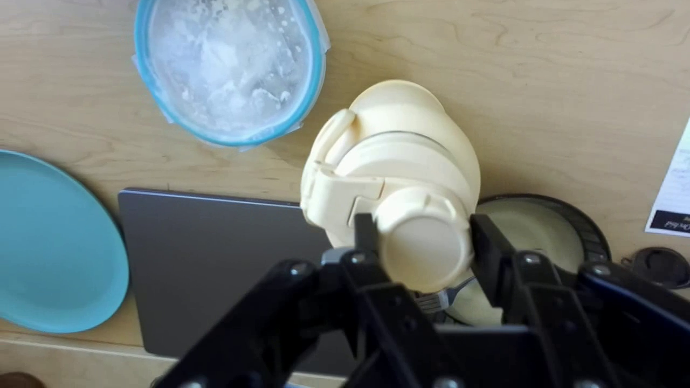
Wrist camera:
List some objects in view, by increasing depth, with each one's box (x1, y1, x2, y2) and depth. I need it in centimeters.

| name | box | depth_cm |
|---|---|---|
| round clear food container | [134, 0, 330, 146] | 34.7 |
| fork | [413, 276, 476, 315] | 43.1 |
| black lens cap | [624, 247, 690, 289] | 44.6 |
| dark gray laptop | [119, 189, 354, 376] | 48.9 |
| teal plate | [0, 150, 129, 333] | 52.1 |

